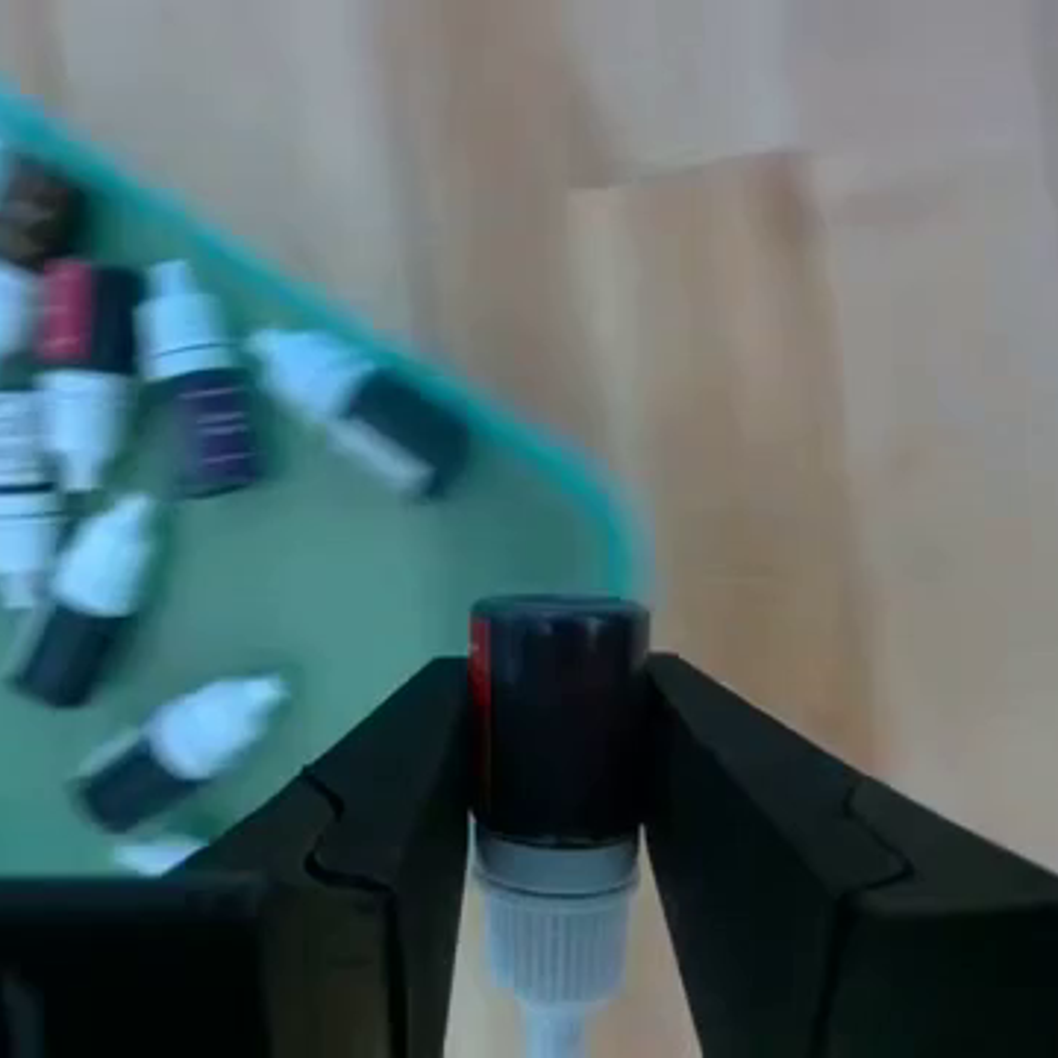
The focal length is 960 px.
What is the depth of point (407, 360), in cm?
19.9
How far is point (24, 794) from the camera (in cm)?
22.3
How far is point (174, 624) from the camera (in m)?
0.21
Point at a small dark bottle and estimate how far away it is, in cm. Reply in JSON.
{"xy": [398, 436], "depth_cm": 18.2}
